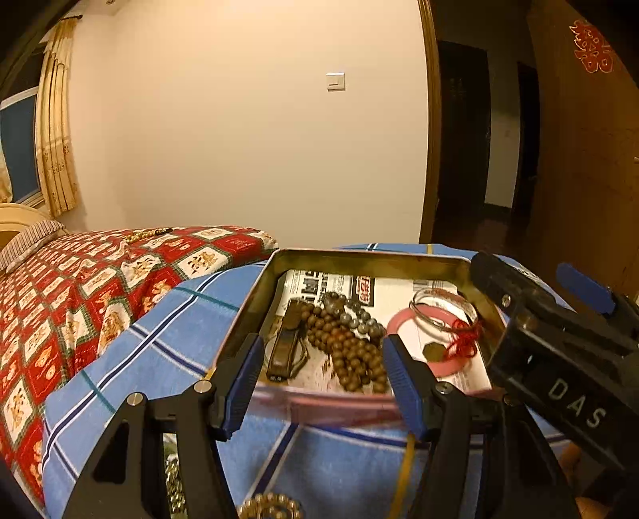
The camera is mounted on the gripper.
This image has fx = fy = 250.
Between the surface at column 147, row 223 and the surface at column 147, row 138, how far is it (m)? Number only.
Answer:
0.71
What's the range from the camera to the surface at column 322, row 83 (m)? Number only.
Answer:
0.93
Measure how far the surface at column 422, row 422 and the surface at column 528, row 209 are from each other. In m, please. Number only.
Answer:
3.48
